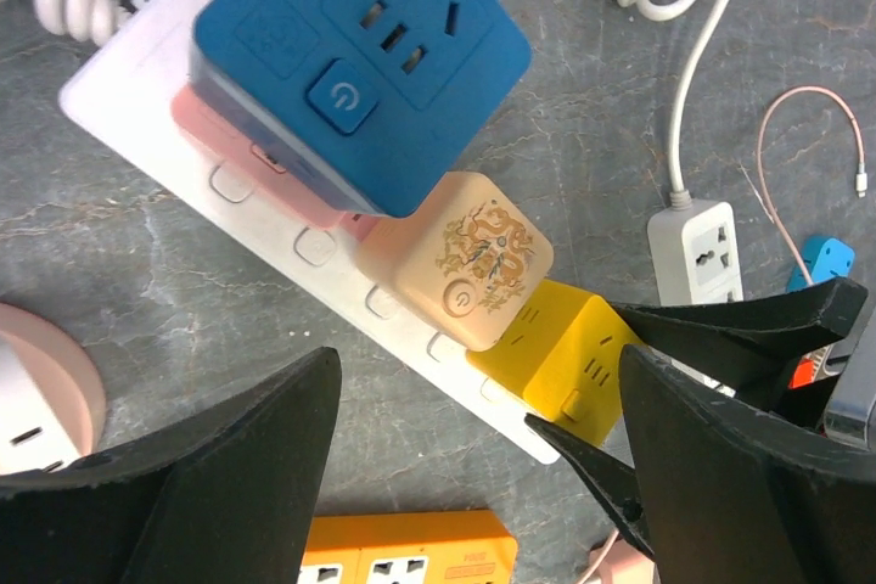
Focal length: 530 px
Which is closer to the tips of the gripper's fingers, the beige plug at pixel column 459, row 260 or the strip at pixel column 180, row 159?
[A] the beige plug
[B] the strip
A
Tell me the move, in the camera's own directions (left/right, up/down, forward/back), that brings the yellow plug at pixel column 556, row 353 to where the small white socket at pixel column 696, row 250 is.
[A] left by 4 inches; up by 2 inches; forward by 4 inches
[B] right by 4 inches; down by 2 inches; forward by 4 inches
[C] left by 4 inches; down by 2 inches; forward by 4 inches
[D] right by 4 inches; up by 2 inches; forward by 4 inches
D
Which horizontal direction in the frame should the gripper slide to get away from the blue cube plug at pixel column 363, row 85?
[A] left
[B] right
B
